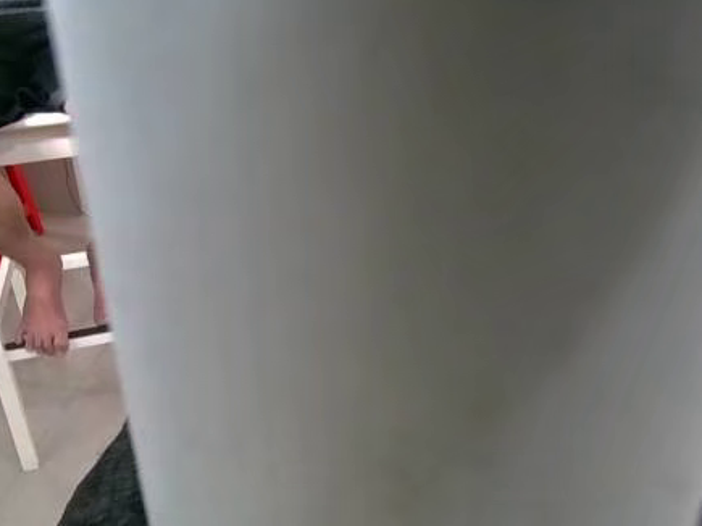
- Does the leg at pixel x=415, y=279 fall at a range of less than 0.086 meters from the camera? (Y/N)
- Y.
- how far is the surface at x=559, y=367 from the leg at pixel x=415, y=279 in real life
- 0.012 meters.
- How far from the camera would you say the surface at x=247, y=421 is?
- 0.051 meters.
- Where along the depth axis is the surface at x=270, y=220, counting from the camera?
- 0.045 meters.
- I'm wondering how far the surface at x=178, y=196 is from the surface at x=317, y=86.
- 0.013 meters.
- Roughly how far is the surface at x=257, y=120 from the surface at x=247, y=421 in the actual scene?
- 0.024 meters.
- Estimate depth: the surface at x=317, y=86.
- 0.041 meters.
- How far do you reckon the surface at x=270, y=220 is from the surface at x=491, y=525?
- 0.031 meters.
